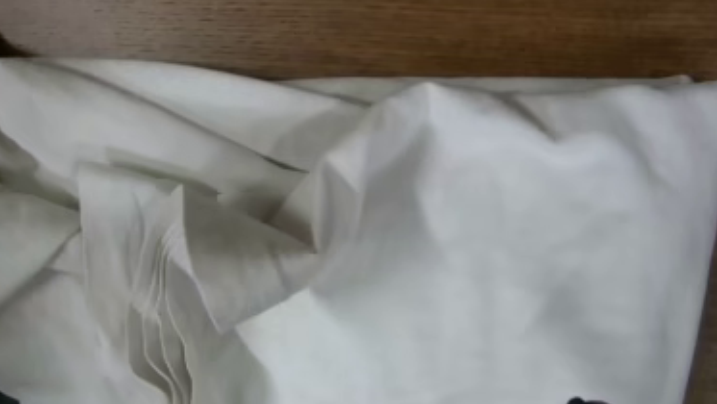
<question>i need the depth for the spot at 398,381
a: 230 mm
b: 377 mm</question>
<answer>a: 230 mm</answer>
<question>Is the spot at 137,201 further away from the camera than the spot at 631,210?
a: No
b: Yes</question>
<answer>b: Yes</answer>
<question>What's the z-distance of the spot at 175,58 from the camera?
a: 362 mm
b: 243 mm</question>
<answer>b: 243 mm</answer>
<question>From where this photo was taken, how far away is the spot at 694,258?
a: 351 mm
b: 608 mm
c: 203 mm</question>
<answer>c: 203 mm</answer>
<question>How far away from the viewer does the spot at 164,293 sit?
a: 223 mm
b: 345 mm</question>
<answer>a: 223 mm</answer>
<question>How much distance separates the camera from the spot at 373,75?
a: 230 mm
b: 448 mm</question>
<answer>a: 230 mm</answer>
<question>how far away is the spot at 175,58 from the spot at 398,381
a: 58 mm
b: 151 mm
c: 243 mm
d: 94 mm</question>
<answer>b: 151 mm</answer>
